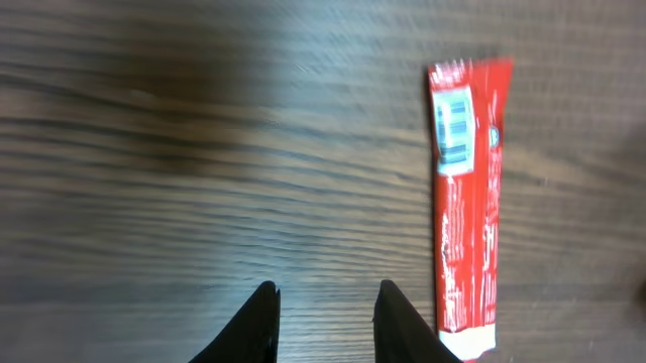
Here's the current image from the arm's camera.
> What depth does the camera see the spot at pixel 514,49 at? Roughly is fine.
About 13cm.
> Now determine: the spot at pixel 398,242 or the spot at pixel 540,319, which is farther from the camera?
The spot at pixel 540,319.
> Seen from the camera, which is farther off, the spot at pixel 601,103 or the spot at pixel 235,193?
The spot at pixel 601,103.
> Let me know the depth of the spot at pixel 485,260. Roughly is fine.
About 15cm.
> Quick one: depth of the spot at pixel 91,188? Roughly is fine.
About 11cm.
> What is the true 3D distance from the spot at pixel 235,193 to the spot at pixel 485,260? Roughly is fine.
About 12cm.
